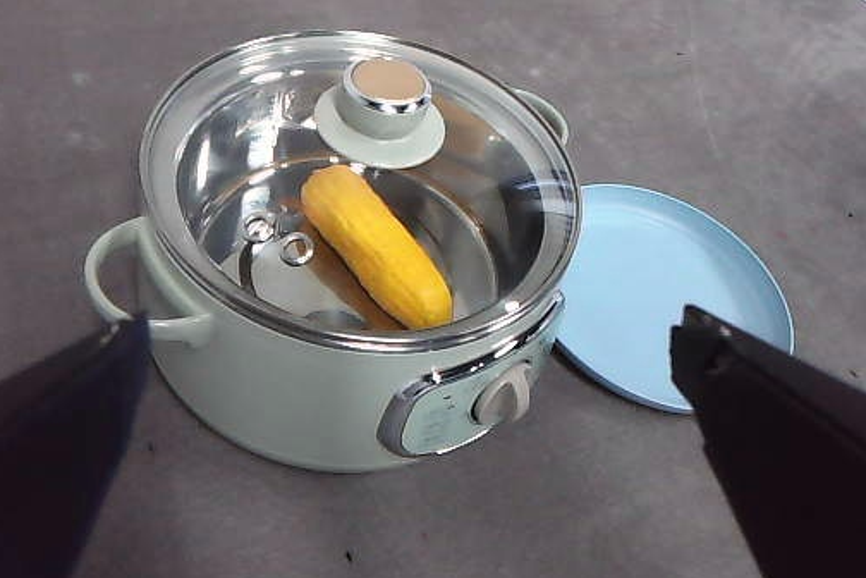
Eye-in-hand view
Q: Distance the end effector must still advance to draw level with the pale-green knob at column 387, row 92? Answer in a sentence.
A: Moving straight along its axis, the tool tip reaches the level of the pale-green knob at column 387, row 92 after 26.1 centimetres.
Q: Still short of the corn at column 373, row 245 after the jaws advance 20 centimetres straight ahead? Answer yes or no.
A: yes
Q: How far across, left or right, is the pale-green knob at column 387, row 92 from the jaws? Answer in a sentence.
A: The left/right displacement of the pale-green knob at column 387, row 92 relative to the tool tip is 1.4 centimetres to the left.
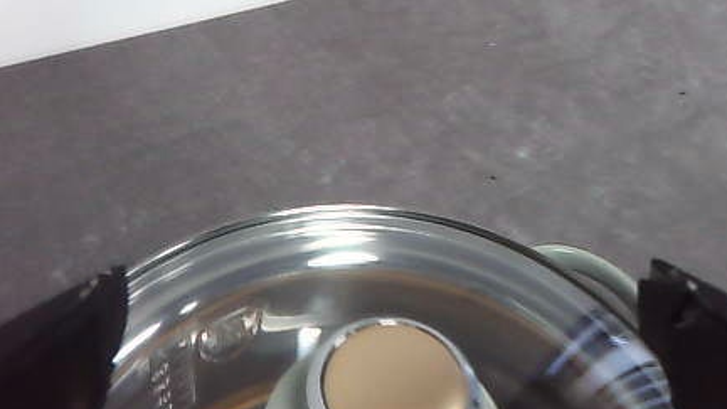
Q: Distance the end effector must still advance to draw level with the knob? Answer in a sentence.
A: Moving straight along its axis, the tool tip reaches the level of the knob after 4.5 centimetres.
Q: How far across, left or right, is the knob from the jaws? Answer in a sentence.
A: The left/right displacement of the knob relative to the tool tip is 0.3 centimetres to the right.
